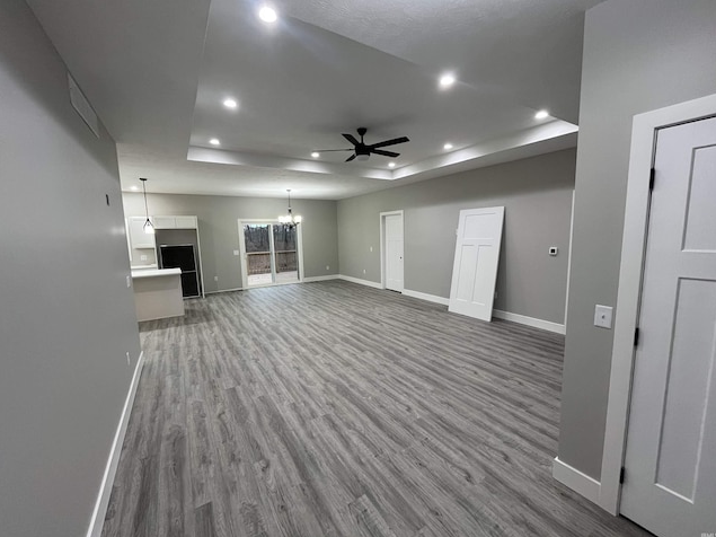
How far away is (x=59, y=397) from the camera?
4.30 feet

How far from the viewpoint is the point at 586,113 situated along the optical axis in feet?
5.19

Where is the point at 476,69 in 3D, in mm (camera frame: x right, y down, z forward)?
(852, -1429, 2108)

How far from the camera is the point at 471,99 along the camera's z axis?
303 cm

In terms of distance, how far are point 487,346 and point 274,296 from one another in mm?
5224

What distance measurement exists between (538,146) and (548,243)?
143 cm

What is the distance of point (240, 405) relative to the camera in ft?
8.79

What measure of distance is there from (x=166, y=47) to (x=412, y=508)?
9.71 feet

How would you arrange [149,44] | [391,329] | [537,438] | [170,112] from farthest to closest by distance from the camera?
[391,329] > [170,112] > [537,438] > [149,44]

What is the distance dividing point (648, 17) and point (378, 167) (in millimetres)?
4801

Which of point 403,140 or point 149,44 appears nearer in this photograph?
point 149,44

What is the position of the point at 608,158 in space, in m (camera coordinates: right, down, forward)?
(1.30, -0.57, 1.52)

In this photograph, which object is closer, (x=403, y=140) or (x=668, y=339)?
(x=668, y=339)

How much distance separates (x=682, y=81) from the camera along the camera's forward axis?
50.3 inches

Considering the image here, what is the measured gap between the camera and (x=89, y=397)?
168 centimetres

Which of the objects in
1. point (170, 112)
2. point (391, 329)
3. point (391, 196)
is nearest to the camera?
point (170, 112)

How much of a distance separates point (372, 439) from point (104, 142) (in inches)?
138

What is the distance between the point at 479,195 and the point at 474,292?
177 cm

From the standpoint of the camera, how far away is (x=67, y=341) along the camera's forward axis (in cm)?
147

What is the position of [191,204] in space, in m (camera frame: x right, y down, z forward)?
(-4.29, -1.63, 7.54)

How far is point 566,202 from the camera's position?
4189 millimetres

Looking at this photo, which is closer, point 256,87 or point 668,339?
point 668,339

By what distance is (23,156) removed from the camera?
117 centimetres
